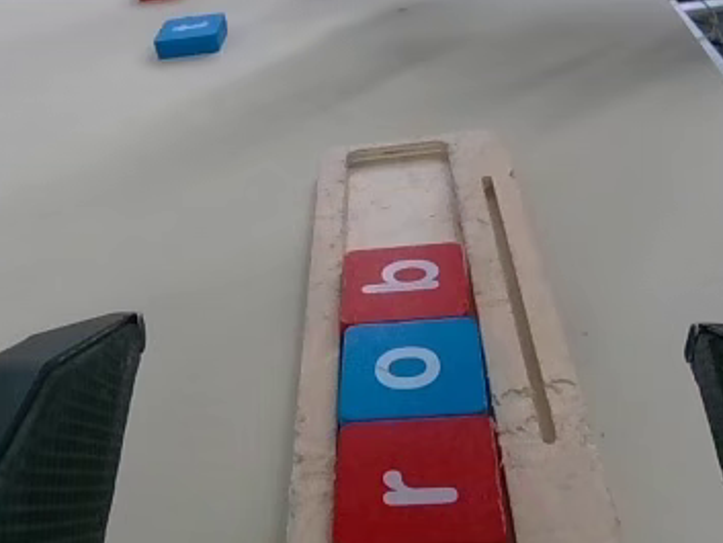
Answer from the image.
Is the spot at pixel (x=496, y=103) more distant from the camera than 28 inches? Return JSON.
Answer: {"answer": false}
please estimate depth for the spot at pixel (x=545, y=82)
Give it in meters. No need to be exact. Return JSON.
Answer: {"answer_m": 0.32}
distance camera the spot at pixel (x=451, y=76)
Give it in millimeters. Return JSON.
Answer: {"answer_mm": 335}
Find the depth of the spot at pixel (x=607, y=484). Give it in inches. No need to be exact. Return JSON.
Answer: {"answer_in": 6}
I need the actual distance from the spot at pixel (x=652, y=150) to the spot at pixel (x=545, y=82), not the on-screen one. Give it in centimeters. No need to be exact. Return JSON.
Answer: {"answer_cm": 6}
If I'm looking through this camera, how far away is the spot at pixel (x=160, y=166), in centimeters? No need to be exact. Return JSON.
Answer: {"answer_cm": 31}
